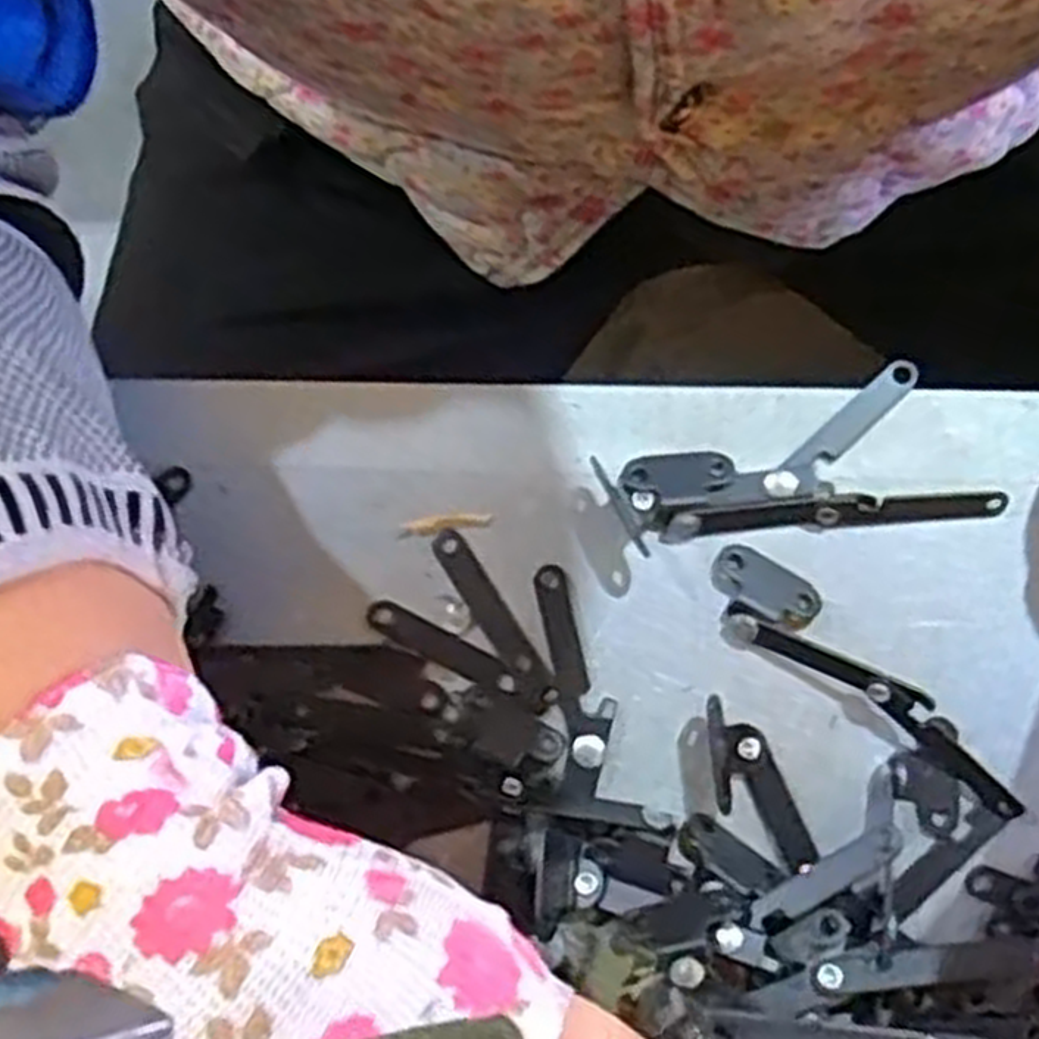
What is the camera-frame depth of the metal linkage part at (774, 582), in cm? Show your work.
Edge pixels: (714, 558), (816, 617)
Real size parallel to the image plane: about 3.1 cm
Apparent size = sqrt((816 - 714)^2 + (617 - 558)^2) = 118 px
Focal length: about 1170 px
Depth = focal length * real size / apparent size = 1170 * 3.1 / 118 = 30.7 cm
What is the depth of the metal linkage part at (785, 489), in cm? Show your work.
Edge pixels: (625, 530), (1006, 494)
Real size parallel to the image plane: about 10.2 cm
Apparent size = sqrt((1006 - 625)^2 + (530 - 494)^2) = 383 px
Depth = focal length * real size / apparent size = 1170 * 10.2 / 383 = 31.2 cm
